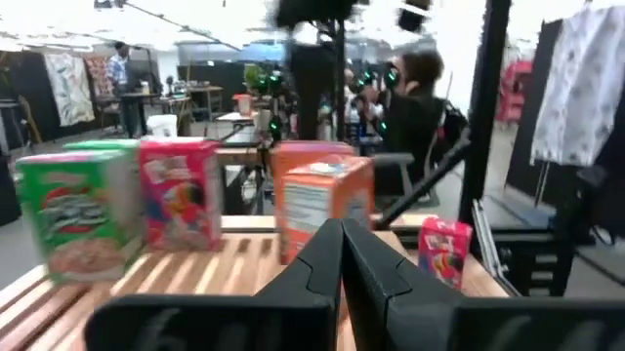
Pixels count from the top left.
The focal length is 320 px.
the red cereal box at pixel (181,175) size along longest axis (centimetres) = 13
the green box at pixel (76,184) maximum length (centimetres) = 13
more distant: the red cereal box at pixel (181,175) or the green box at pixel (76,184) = red cereal box
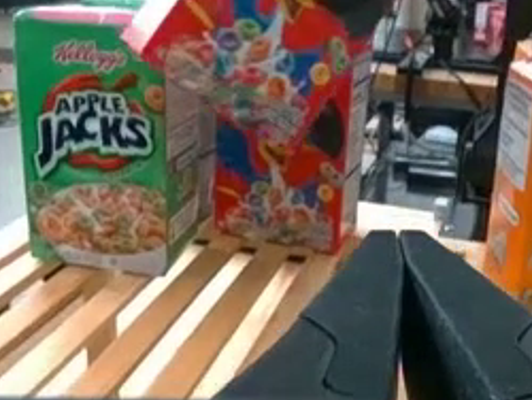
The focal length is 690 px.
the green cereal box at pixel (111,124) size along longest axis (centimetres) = 12
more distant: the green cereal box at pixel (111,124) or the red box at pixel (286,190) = red box
